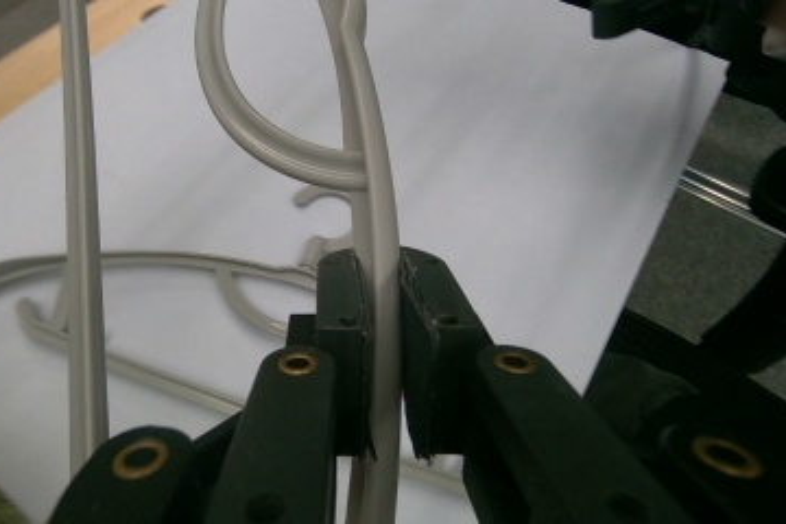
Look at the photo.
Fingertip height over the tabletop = 20 cm
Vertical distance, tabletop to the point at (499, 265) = 0 cm
